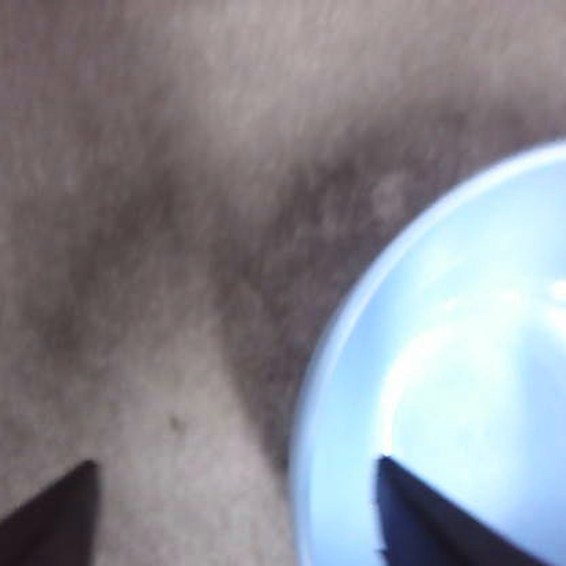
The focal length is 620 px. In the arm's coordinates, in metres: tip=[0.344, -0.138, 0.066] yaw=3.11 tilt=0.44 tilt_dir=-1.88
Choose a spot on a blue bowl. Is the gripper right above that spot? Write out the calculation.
Blue bowl: pixel (493, 354)
Where the gripper would land: (222, 447)
Gap right in the image ≈ 0.072 m
Gap up in the image ≈ 0.024 m
Image right, in the arm's axes = (cos(yaw), sin(yaw)) = (cos(3.11), sin(3.11)) = (-1.000, 0.032)
Image up, in the arm's axes = (-sin(yaw), cos(yaw)) = (-0.032, -1.000)
Move = gap right · image right + gap up · image up = 0.072 · (-1.000, 0.032) + 0.024 · (-0.032, -1.000) = (-0.073, -0.022) m
Target = tip + move = (0.344, -0.138) + (-0.073, -0.022) = (0.271, -0.160) m
Length of the move = √((-0.073)² + (-0.022)²) = 0.076 m
Lined up (within 0.02 m)? 0.076 ≥ 0.02, so no
